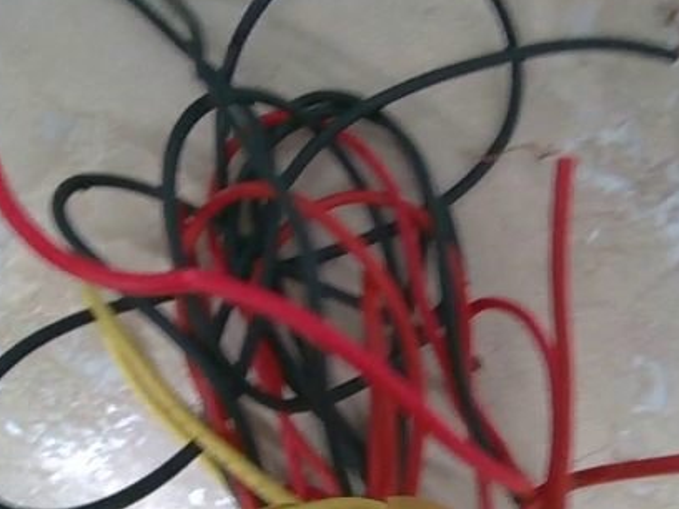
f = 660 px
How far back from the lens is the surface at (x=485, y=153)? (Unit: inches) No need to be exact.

6

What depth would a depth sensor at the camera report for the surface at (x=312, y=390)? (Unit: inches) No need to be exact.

6

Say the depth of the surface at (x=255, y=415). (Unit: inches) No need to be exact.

6

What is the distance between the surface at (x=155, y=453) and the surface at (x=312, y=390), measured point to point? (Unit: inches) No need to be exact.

2

